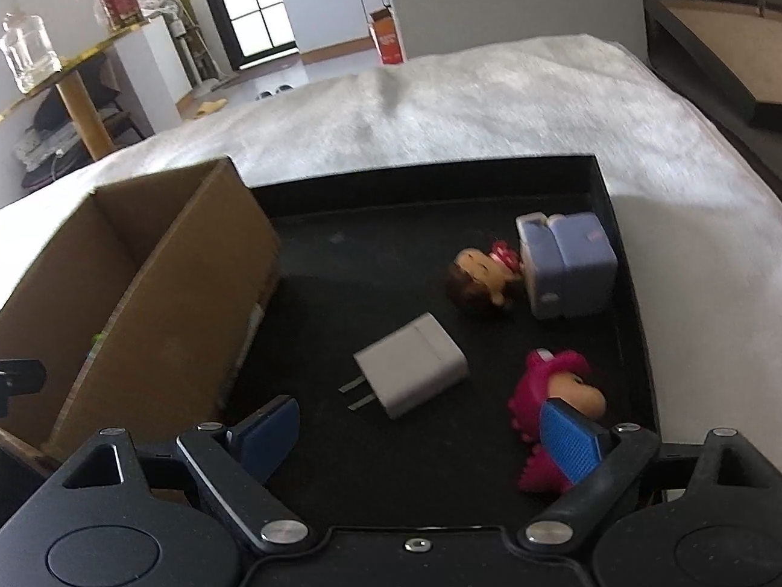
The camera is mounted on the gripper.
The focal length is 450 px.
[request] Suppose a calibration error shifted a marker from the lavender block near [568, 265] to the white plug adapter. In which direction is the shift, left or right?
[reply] left
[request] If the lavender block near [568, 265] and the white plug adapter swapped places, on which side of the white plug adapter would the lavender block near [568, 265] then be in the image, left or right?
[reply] left
